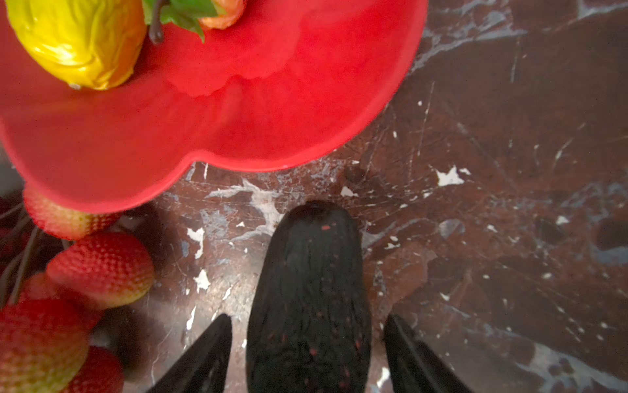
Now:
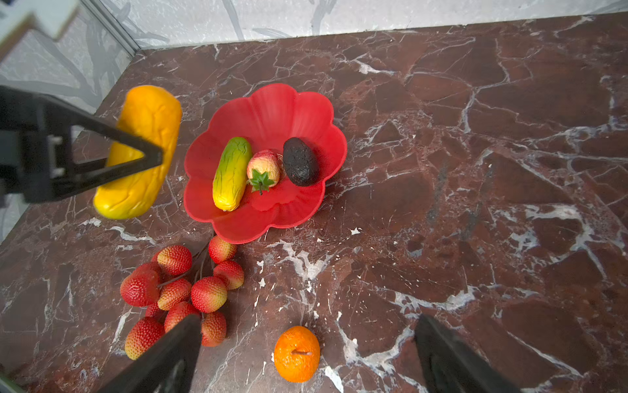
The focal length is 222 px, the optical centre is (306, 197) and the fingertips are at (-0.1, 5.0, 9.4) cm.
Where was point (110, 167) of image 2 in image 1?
out of view
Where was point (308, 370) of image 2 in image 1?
out of view
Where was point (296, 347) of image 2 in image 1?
out of view
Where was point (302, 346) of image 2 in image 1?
out of view
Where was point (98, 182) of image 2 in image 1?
out of view
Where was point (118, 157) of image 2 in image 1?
out of view
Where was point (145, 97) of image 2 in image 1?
out of view
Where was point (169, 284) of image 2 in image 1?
out of view
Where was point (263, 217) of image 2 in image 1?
[197, 115]
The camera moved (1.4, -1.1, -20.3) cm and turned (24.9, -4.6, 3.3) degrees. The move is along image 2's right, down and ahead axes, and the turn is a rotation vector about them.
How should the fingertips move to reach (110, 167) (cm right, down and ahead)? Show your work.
Match in image 1: out of view, so can't triangulate
Estimated depth ≈ 18.6 cm
Right of the camera = (x − centre x) × depth / focal length = (110 − 306) × 18.6 / 222 = -16.4 cm
Down from the camera = (y − centre y) × depth / focal length = (167 − 197) × 18.6 / 222 = -2.5 cm
Offset = (right, down, depth) − fingertips = (-16.4, -2.5, 18.6) − (-0.1, 5.0, 9.4) = (-16.3, -7.5, 9.2) cm
Is that point where the fingertips would close? no
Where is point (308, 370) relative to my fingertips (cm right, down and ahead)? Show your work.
Match in image 1: out of view, so can't triangulate
Estimated depth ≈ 22.6 cm
Right of the camera ≈ 0.3 cm
Down from the camera ≈ 16.5 cm
Offset = (right, down, depth) − fingertips = (0.3, 16.5, 22.6) − (-0.1, 5.0, 9.4) = (0.4, 11.5, 13.2) cm
Is that point where the fingertips would close? no
